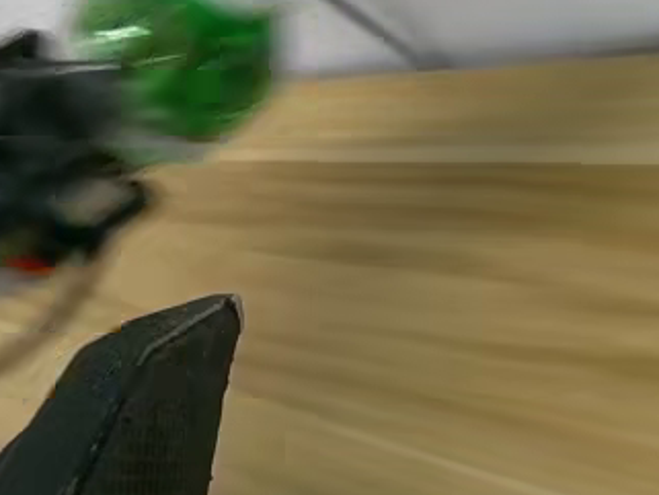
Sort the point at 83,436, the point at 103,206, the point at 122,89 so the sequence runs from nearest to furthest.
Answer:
the point at 83,436, the point at 122,89, the point at 103,206

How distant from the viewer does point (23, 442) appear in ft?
0.23

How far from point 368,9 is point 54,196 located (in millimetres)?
235

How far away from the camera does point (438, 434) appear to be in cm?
33.5

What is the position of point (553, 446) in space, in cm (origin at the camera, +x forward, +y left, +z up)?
(29.8, -8.6, -7.6)

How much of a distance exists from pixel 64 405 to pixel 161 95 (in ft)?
0.37

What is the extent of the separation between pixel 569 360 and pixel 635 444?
0.140 feet

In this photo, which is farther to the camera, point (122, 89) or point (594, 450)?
point (594, 450)

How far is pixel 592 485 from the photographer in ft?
0.92

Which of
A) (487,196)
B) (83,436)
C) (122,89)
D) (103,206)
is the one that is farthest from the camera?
(487,196)

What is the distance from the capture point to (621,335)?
29.4cm

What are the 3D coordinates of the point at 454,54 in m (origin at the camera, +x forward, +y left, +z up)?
(0.420, -0.067, 0.103)

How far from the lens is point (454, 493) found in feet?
1.05

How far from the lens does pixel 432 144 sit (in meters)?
0.40

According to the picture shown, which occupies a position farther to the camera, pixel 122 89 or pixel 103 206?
pixel 103 206

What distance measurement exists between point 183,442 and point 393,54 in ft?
1.26

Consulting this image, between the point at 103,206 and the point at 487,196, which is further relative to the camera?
the point at 487,196

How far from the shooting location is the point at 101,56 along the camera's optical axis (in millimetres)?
180

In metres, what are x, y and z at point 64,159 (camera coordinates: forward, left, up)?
(0.215, 0.066, 0.023)

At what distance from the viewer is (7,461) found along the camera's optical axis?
0.07m

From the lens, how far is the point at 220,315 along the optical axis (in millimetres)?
99

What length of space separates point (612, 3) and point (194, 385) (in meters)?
0.30

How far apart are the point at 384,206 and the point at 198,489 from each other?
12.63 inches
